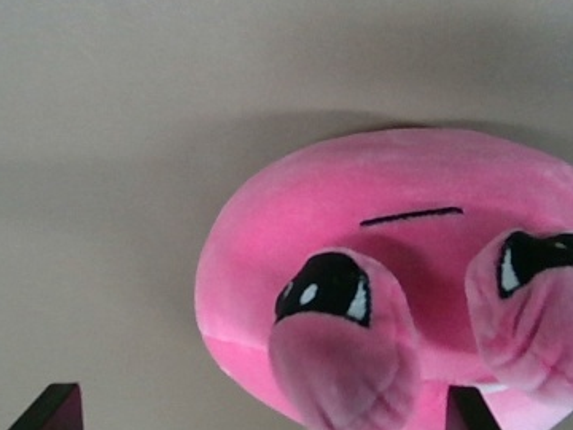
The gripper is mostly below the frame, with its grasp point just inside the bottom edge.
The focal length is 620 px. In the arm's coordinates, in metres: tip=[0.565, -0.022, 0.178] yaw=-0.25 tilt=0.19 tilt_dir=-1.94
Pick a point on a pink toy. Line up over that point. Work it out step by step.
Pink toy: at (425, 261)
Spot straight below the gripper: (277, 316)
Error right in the image ≈ 0.048 m
Error up in the image ≈ 0.030 m
Image right, in the arm's axes = (cos(yaw), sin(yaw)) = (cos(-0.25), sin(-0.25)) = (0.969, -0.247)
Image up, in the arm's axes = (-sin(yaw), cos(yaw)) = (0.247, 0.969)
Move = error right · image right + error up · image up = 0.048 · (0.969, -0.247) + 0.030 · (0.247, 0.969) = (0.054, 0.017) m
Target = tip + move = (0.565, -0.022) + (0.054, 0.017) = (0.619, -0.005) m
Length of the move = √(0.054² + 0.017²) = 0.057 m
Already lined up (within 0.02 m)? 0.057 ≥ 0.02, so no
